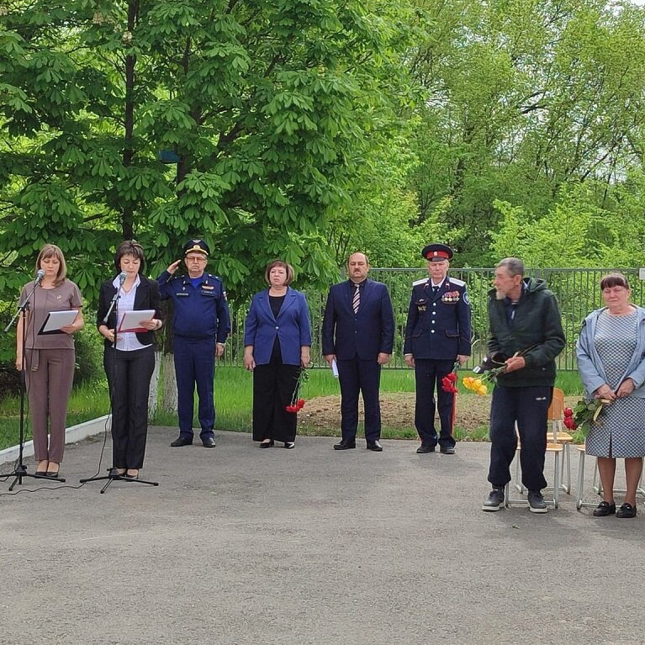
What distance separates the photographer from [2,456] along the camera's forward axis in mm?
11529

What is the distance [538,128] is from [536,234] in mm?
17253

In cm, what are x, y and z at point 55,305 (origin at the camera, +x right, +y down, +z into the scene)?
(-244, -15, 1071)

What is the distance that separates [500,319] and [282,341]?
13.3ft

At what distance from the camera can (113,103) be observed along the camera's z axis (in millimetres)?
14584

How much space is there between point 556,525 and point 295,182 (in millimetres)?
6859

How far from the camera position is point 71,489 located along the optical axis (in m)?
10.1

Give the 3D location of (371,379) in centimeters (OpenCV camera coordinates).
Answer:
(54, 64, 1309)

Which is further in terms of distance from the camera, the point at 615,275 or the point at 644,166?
the point at 644,166

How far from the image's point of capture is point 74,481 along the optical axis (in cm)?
1055

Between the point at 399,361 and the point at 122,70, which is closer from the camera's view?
the point at 122,70

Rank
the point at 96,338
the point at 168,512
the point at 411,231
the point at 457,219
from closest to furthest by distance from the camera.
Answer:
the point at 168,512, the point at 96,338, the point at 411,231, the point at 457,219

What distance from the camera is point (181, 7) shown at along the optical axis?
13522 mm

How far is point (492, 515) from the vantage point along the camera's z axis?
915 cm

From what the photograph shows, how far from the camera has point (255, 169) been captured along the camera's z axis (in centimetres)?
1385

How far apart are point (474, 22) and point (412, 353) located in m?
34.6

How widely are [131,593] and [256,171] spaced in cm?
813

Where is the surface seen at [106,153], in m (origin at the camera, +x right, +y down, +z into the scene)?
(-2.58, -2.02, 14.06)

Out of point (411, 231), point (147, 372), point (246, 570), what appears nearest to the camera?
point (246, 570)

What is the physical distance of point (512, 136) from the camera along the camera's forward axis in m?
47.6

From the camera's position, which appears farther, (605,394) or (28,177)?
(28,177)

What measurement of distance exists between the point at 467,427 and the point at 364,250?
17.4 m

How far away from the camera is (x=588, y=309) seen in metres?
22.9
